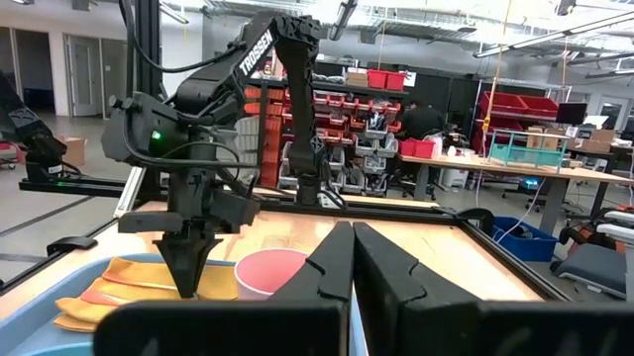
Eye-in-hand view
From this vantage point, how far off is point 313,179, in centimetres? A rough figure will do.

73 cm

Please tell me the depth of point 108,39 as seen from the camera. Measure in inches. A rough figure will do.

176 in

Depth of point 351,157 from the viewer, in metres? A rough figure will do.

2.24 m

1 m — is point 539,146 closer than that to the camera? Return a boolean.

false

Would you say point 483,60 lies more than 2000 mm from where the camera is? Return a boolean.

true

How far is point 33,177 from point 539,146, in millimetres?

2740 mm

